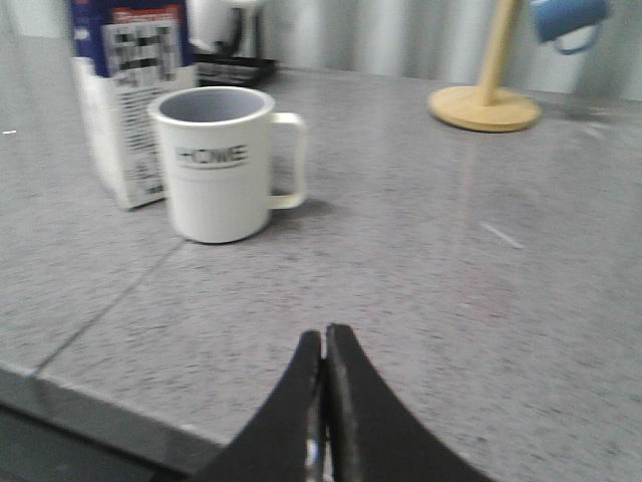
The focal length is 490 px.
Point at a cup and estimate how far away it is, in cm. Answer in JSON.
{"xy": [213, 130], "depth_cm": 32.1}
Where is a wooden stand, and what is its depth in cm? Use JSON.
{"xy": [485, 107], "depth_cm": 59.6}
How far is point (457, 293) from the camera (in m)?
0.331
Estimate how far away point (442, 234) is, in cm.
38.9
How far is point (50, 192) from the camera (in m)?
0.440
